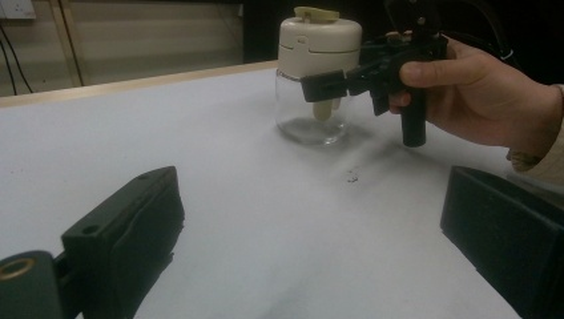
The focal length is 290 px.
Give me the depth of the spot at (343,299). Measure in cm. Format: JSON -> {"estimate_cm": 16.2}
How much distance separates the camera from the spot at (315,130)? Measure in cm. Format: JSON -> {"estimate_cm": 29.8}
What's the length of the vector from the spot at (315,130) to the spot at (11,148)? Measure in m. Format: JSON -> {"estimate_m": 0.277}
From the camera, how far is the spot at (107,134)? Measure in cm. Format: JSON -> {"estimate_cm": 28.5}
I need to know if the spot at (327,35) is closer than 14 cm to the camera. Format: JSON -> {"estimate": false}
